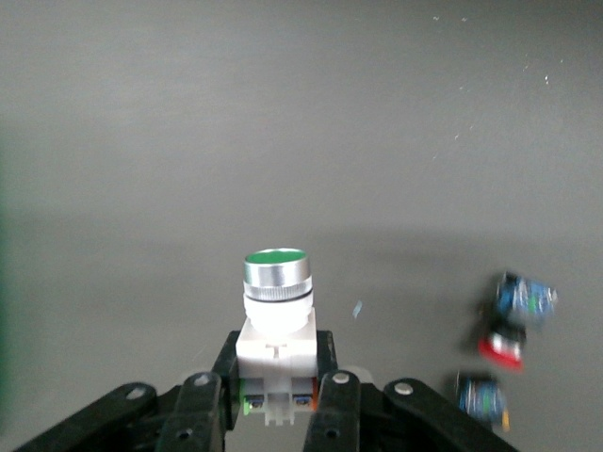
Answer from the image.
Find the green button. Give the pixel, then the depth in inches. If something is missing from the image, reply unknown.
(276, 300), 5.5in
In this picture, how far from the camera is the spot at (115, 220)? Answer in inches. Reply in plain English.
The camera is 13.0in from the spot at (115, 220).
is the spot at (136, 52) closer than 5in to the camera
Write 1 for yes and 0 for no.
0
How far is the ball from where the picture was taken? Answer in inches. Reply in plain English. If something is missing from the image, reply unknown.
unknown
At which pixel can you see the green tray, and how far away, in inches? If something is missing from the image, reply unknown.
unknown
